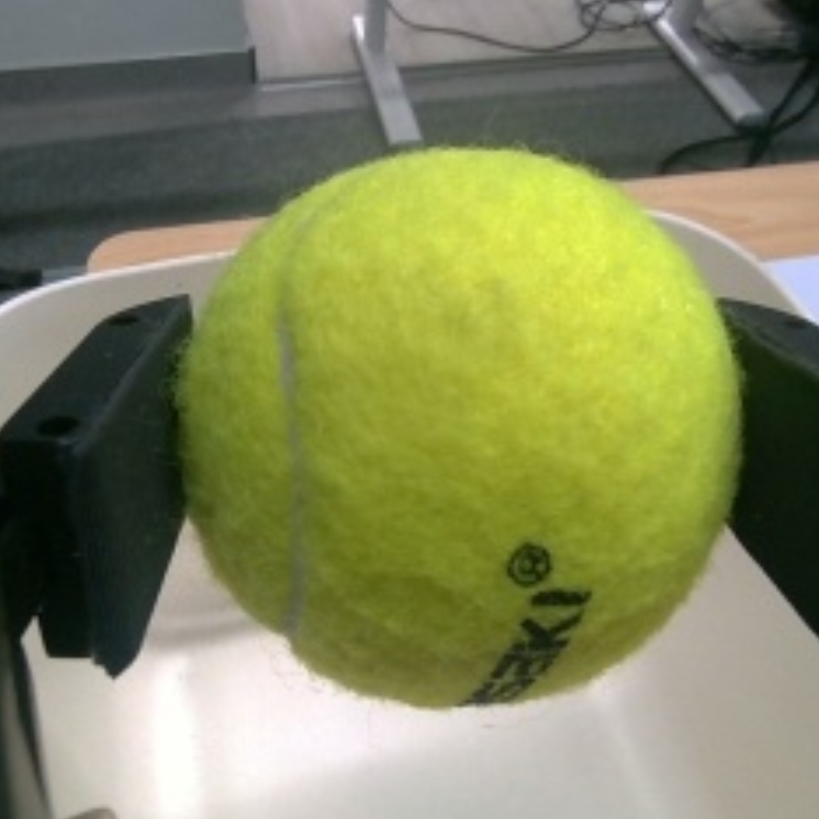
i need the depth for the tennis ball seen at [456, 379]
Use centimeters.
7.7 centimeters

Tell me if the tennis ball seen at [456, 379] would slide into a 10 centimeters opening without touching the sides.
Yes

